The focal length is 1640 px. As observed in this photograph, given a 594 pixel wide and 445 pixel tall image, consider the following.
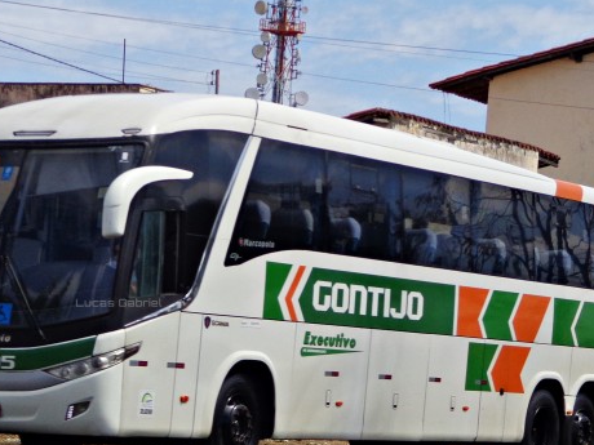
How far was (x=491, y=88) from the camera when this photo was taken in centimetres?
4928

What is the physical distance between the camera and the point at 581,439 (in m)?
21.1

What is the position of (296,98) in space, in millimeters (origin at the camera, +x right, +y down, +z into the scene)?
(-17, -3115, 41201)

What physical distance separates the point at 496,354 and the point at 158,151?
6.53 metres

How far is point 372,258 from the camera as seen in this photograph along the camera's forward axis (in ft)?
55.9

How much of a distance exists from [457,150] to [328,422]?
4.13m

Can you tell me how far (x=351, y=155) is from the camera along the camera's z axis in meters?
16.9

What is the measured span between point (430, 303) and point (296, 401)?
2631mm

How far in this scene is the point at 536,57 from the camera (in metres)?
47.2

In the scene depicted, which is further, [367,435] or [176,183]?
[367,435]

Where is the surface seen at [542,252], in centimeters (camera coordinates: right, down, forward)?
(303, 37, 2019)

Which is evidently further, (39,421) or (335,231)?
(335,231)

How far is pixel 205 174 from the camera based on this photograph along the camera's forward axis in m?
14.7

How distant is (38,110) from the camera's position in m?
15.1

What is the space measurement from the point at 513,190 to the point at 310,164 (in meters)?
4.46

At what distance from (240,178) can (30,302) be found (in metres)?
2.34

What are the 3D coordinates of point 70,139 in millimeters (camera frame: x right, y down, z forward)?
(-2013, -734, 14527)

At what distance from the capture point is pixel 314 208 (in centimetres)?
1614

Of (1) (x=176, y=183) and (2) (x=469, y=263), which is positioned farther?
(2) (x=469, y=263)

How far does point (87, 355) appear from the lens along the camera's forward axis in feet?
45.2

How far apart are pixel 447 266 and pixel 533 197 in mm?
2454
